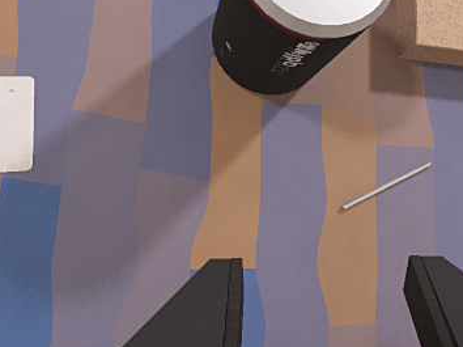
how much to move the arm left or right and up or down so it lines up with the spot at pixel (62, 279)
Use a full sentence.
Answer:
To line the gripper up with the spot at pixel (62, 279), it should move 121 mm to the left and 131 mm down.
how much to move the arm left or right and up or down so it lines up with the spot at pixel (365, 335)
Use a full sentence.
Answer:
To line the gripper up with the spot at pixel (365, 335), it should move 49 mm to the right and 184 mm down.
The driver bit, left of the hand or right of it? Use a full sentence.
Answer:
To grasp the driver bit, the jaws have to slide right.
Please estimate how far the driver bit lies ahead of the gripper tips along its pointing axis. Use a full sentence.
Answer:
For the fingertips to be even with the driver bit, the arm must advance 179 mm.
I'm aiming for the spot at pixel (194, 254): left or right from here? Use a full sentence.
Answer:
Aligning the TCP with the spot at pixel (194, 254) requires a shift to the left.
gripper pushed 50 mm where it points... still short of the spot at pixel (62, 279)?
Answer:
Yes
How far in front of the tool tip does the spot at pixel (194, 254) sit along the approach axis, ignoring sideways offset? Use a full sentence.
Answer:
Moving straight along its axis, the tool tip reaches the level of the spot at pixel (194, 254) after 136 mm.
